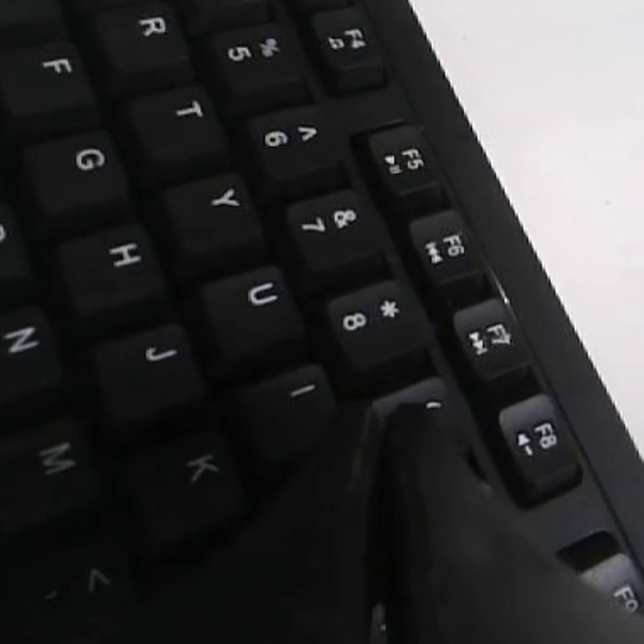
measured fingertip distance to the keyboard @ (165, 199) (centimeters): 6.4
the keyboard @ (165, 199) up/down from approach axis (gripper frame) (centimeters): up: 3.5
